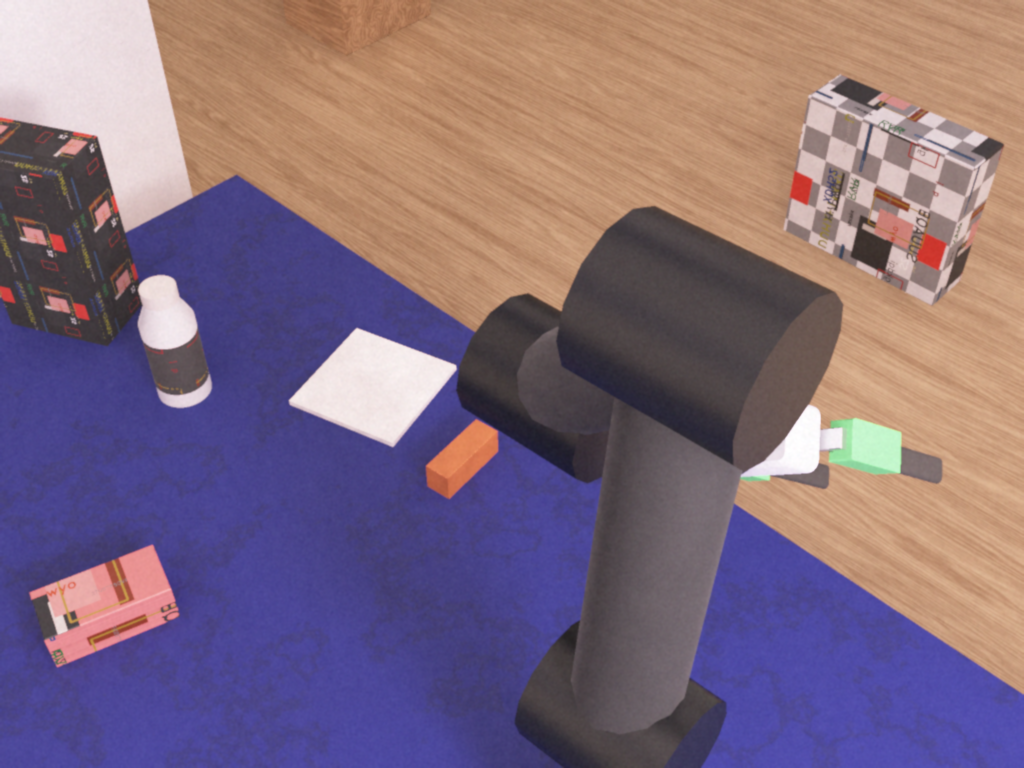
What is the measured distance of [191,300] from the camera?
3.825 ft

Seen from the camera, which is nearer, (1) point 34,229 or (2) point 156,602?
(2) point 156,602

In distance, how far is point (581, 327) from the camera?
46.2 cm

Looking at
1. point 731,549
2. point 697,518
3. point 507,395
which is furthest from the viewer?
point 731,549

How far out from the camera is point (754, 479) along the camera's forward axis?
843 millimetres

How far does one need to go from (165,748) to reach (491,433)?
347 millimetres

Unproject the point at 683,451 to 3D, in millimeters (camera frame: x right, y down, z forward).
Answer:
(66, 26, 475)

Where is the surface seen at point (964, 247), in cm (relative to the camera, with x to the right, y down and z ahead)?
(81.6, -24.6, 220.9)

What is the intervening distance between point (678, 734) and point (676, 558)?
121 mm

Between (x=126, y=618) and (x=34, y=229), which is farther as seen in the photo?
(x=34, y=229)

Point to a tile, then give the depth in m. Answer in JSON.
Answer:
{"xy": [373, 386], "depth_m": 1.075}

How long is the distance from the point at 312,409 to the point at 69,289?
0.800ft

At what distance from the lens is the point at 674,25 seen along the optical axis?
299.1cm

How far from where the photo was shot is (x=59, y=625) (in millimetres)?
864

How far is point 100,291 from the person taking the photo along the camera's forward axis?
1.089 meters

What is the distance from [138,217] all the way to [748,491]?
102.7 centimetres

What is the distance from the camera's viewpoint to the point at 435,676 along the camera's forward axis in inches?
34.37

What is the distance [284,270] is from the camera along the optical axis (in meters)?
1.197
